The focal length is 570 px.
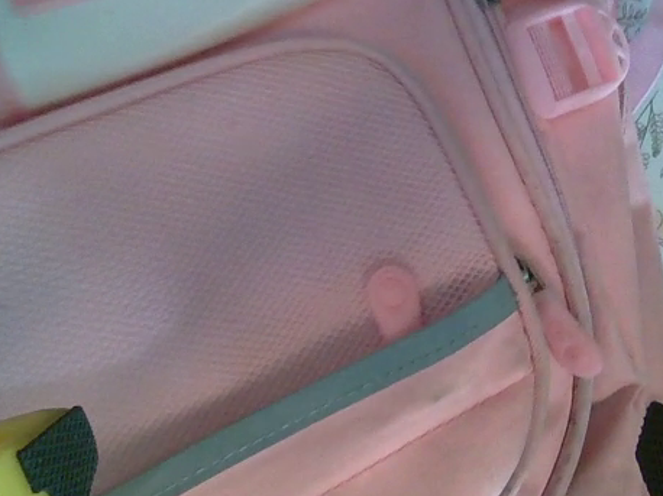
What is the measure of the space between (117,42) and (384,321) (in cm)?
10.1

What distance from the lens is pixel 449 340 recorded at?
0.489 feet

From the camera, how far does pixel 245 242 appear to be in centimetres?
14.8

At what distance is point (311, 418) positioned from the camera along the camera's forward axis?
141 mm

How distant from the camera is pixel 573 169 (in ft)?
0.58

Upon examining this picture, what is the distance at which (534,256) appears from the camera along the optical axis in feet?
0.56

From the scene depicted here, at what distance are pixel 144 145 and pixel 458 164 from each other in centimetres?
8.4

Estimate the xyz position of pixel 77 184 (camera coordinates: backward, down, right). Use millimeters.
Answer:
(-142, -16, -63)

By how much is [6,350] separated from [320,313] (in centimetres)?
7.6

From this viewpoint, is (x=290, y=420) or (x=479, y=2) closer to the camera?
(x=290, y=420)

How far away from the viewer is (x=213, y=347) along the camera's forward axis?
147 mm

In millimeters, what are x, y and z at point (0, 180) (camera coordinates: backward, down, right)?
(-139, -17, -80)

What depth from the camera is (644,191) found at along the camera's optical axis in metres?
0.20

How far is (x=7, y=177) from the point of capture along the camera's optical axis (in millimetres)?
140

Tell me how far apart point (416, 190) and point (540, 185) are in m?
0.04

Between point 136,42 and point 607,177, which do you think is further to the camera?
point 607,177

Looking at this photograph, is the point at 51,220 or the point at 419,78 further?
the point at 419,78

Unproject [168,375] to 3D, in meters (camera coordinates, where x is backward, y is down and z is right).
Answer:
(-0.145, 0.032, -0.041)

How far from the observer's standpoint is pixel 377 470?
0.482 ft

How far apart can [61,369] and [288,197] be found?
70mm

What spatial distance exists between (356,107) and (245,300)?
0.06m
